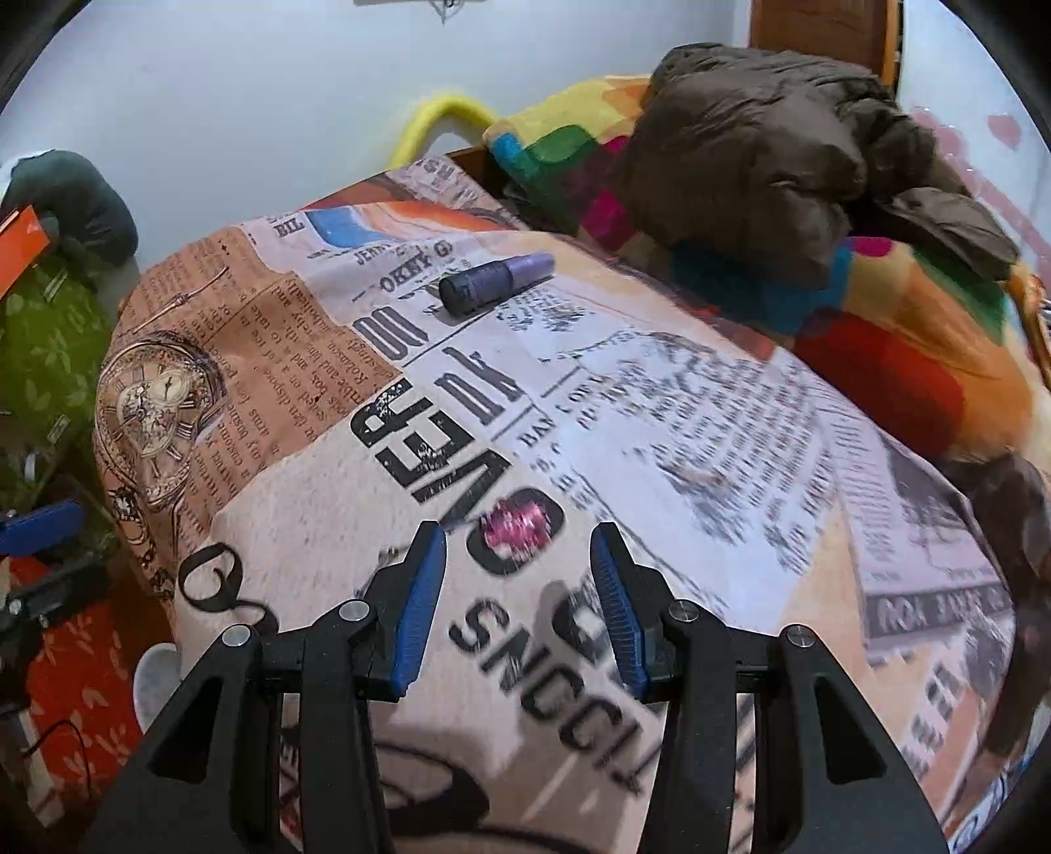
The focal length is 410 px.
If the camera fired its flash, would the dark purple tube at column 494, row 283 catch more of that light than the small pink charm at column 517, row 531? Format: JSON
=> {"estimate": "no"}
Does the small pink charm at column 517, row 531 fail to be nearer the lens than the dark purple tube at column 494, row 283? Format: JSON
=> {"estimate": "no"}
